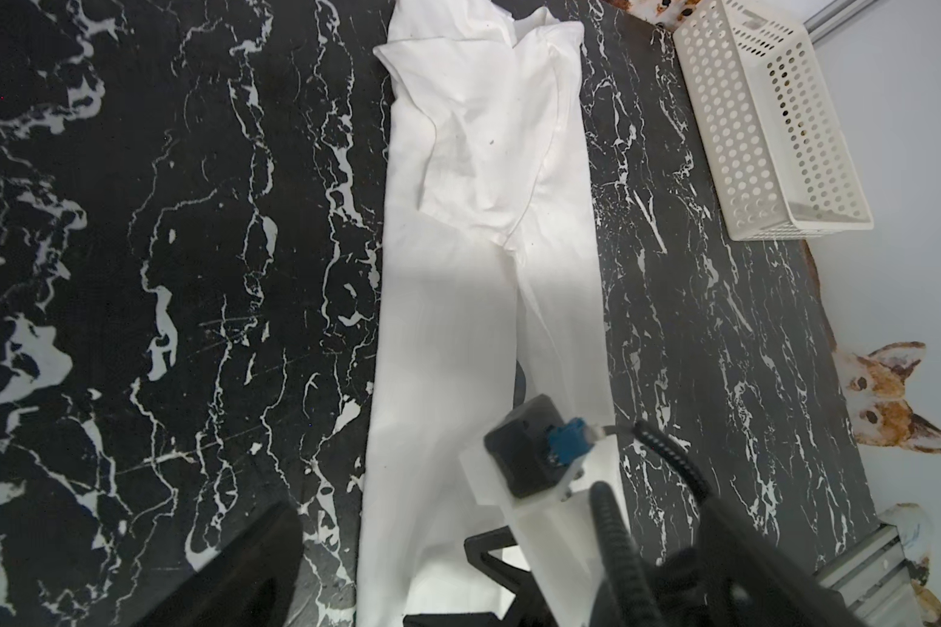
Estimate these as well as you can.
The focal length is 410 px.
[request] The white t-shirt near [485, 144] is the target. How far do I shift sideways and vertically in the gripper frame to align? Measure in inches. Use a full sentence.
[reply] It's 0.6 inches to the left and 1.2 inches up in the gripper's frame.
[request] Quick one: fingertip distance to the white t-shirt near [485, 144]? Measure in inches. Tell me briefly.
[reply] 13.5 inches in a straight line.
